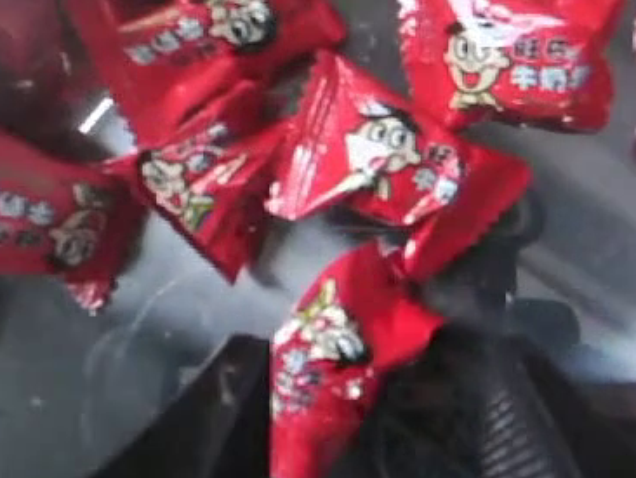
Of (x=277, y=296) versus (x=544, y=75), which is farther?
(x=277, y=296)

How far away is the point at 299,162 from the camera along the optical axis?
0.140 meters

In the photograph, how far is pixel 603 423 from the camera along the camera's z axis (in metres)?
0.093

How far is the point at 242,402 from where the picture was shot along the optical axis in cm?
9.7

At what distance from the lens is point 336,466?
6.28 inches

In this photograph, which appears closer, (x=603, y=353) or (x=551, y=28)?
(x=551, y=28)

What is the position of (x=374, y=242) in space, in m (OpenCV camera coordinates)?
(0.010, 0.001, 0.148)

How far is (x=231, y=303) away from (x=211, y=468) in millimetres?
77

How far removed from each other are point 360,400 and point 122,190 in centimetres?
5.6

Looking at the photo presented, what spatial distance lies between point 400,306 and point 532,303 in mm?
26

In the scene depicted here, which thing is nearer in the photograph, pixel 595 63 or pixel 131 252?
pixel 595 63

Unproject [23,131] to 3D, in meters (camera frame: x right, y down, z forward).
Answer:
(-0.051, -0.019, 0.153)

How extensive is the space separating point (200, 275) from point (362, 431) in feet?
0.134

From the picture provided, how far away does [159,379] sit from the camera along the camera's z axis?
6.41 inches

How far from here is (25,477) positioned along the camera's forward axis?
16.5 cm

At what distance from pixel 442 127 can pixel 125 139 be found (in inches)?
2.33

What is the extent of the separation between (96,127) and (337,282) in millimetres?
55

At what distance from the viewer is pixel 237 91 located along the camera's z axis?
0.467ft

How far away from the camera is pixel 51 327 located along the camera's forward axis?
165 mm

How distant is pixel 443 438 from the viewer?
0.156 metres

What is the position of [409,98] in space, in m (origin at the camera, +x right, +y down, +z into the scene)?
(0.016, -0.025, 0.153)
